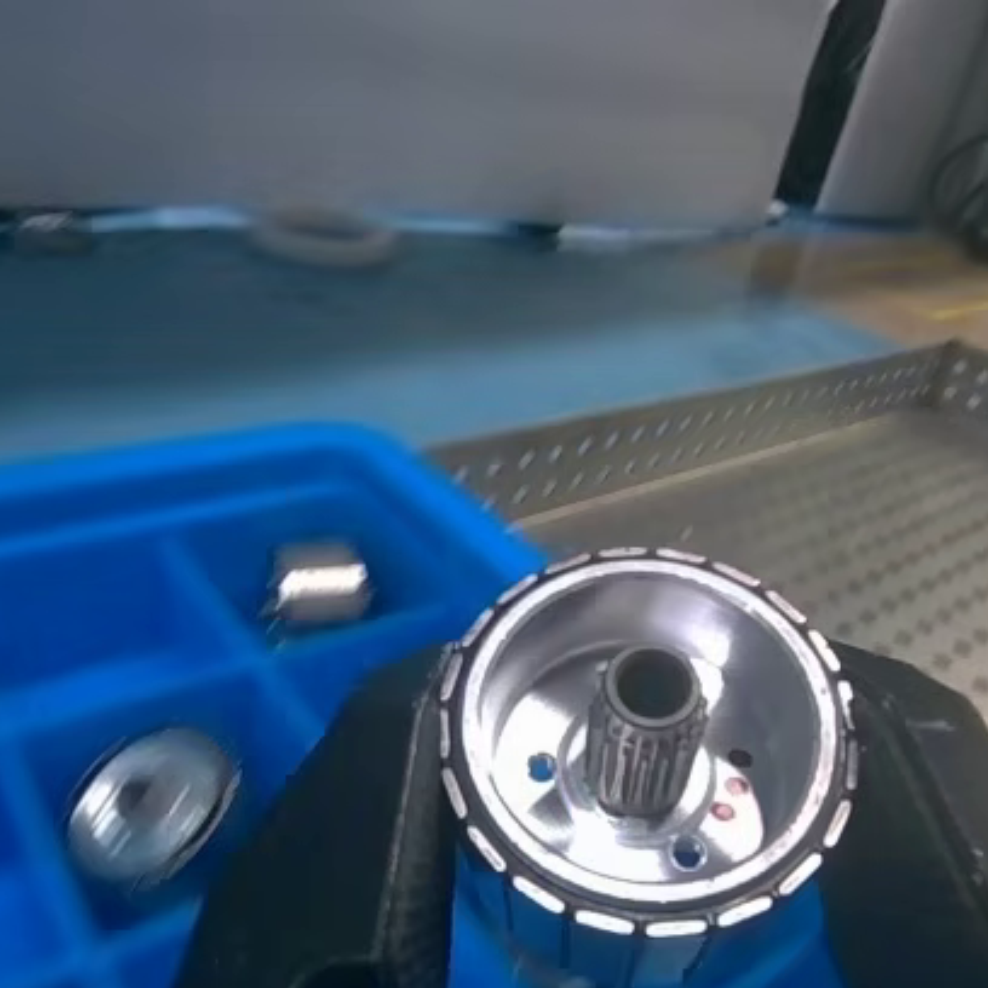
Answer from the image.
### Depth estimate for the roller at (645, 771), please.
8.0 centimeters

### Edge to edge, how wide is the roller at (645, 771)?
3.4 centimeters

